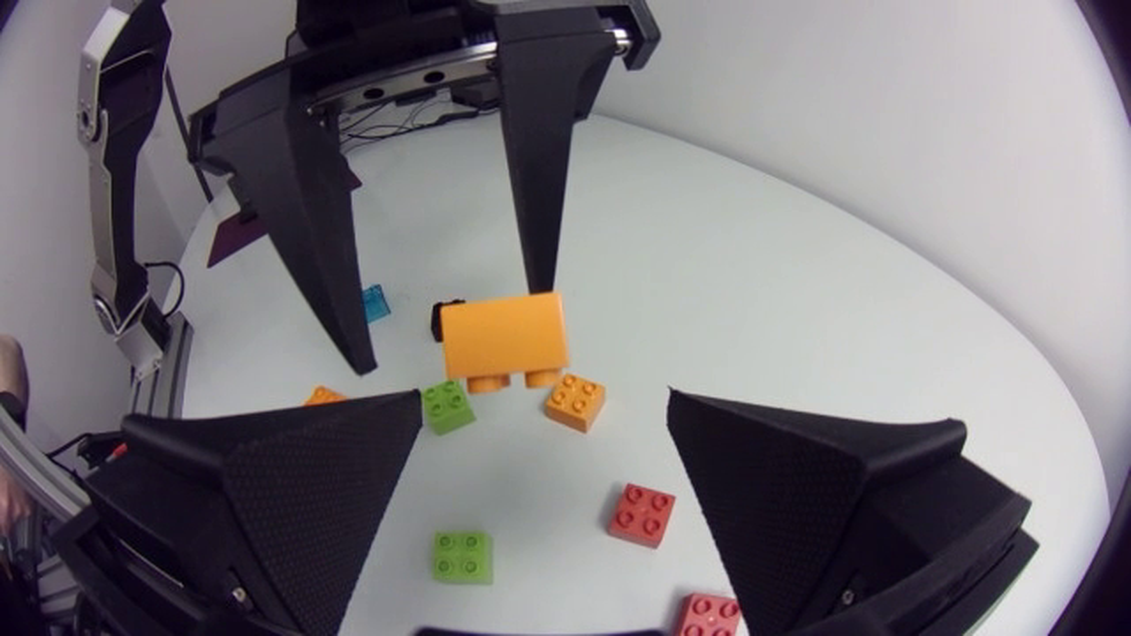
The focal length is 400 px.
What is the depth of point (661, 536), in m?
0.19
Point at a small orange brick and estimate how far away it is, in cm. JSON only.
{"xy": [575, 400], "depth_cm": 27.2}
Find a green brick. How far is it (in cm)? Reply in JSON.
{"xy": [462, 548], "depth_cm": 19.6}
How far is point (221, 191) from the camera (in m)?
0.93
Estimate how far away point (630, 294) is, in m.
0.38
